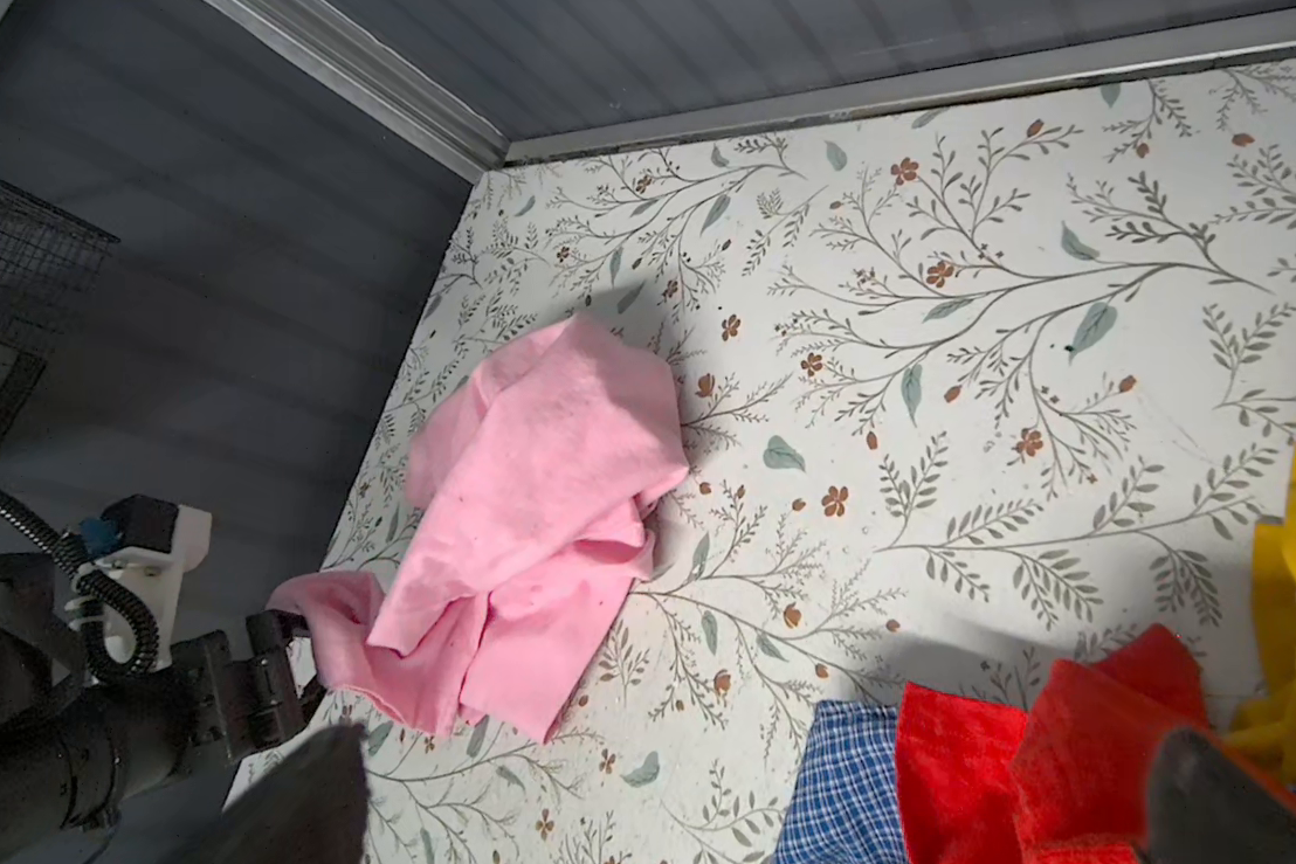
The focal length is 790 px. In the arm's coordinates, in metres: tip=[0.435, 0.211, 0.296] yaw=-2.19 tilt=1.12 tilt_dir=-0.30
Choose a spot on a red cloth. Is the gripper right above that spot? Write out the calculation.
Red cloth: at (1021, 794)
Where the gripper would land: (1098, 808)
Offset right in the picture ≈ -0.023 m
Offset up in the picture ≈ 0.005 m
Picture right, in the arm's axes = (cos(yaw), sin(yaw)) = (cos(-2.19), sin(-2.19)) = (-0.580, -0.814)
Picture up, in the arm's axes = (-sin(yaw), cos(yaw)) = (0.814, -0.580)
Move = offset right × picture right + offset up × picture up = -0.023 × (-0.580, -0.814) + 0.005 × (0.814, -0.580) = (0.017, 0.016) m
New position = tip + move = (0.435, 0.211) + (0.017, 0.016) = (0.452, 0.227) m
Length of the move = √(0.017² + 0.016²) = 0.023 m
Lined up (within 0.02 m)? 0.023 ≥ 0.02, so no
